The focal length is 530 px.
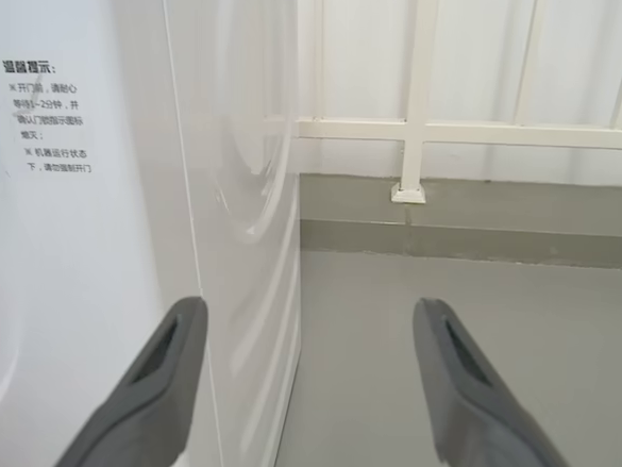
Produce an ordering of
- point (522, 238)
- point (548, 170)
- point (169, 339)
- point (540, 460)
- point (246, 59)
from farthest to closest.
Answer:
point (548, 170), point (522, 238), point (246, 59), point (169, 339), point (540, 460)

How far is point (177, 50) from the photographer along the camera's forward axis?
0.839 ft

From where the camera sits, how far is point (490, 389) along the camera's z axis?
84 millimetres

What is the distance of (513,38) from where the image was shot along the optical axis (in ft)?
3.796

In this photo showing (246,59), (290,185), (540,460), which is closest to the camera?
(540,460)

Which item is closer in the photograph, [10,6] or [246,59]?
[10,6]

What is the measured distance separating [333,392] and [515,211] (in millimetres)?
638

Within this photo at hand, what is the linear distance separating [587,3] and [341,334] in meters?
0.844

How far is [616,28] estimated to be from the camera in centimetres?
111.0

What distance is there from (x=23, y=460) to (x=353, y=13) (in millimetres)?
1071

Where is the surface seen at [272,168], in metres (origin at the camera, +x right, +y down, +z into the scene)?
(-0.039, -0.063, 0.520)

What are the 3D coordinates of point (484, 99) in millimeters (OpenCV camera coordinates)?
(386, -300, 1211)

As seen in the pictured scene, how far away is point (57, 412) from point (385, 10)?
106.6 centimetres

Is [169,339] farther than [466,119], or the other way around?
[466,119]

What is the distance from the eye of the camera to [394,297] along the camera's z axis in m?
0.980

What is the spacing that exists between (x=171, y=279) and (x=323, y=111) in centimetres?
102.6

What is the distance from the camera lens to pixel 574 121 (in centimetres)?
119.0

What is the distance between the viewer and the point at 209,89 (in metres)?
0.310

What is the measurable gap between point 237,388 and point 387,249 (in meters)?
0.755

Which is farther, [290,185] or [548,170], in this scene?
[548,170]

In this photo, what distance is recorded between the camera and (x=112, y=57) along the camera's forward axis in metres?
0.202

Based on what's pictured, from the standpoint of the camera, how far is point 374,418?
2.330 ft

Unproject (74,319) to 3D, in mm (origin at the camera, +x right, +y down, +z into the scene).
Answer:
(-121, 44, 260)
